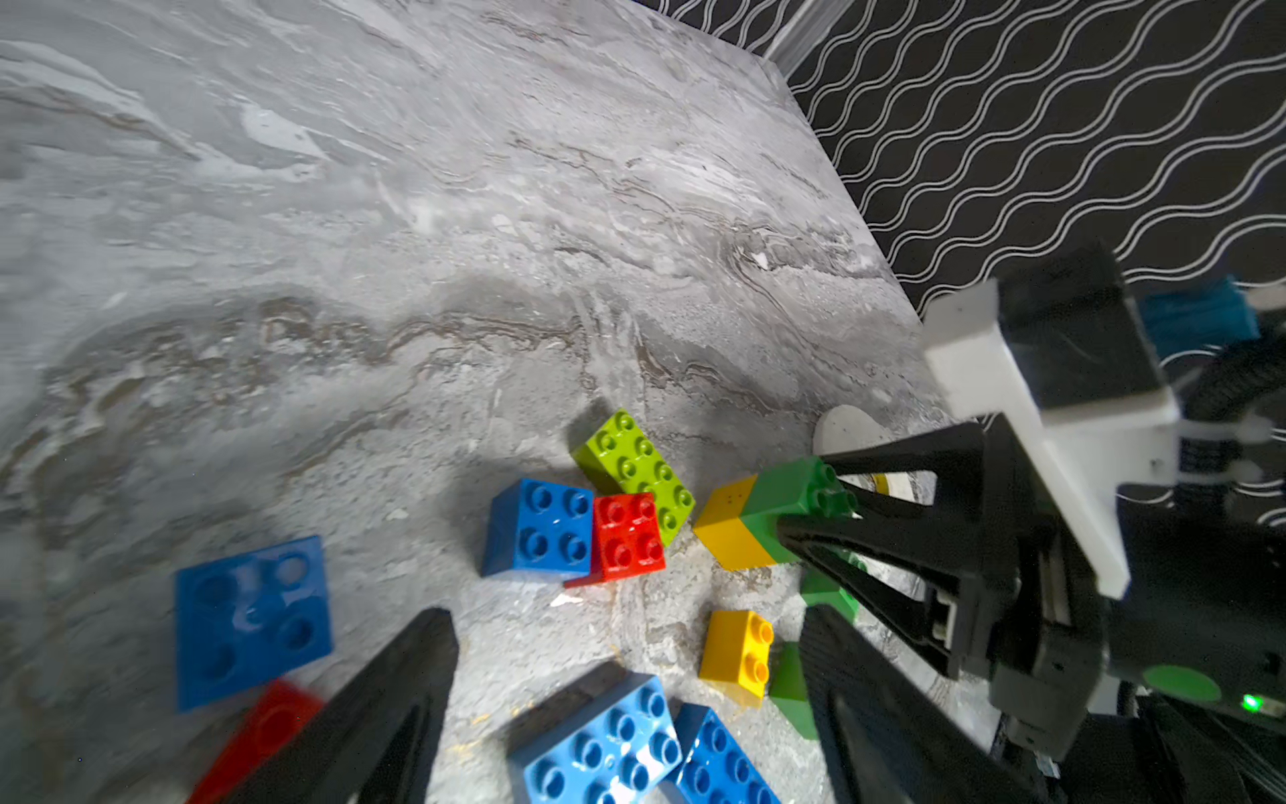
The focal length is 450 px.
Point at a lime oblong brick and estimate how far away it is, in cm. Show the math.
Location: (637, 472)
Opposite edges: (596, 431), (676, 534)
Size in pixels = sqrt((676 - 596)**2 + (534 - 431)**2) = 130 px
Physical size ~ 6.4 cm
Depth = focal length * physical size / size in pixels = 450 * 6.4 / 130 = 22.2 cm
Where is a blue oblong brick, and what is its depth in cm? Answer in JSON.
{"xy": [597, 745], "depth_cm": 16.9}
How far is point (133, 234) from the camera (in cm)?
16.8
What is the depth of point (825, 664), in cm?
8.7
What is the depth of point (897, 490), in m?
0.381
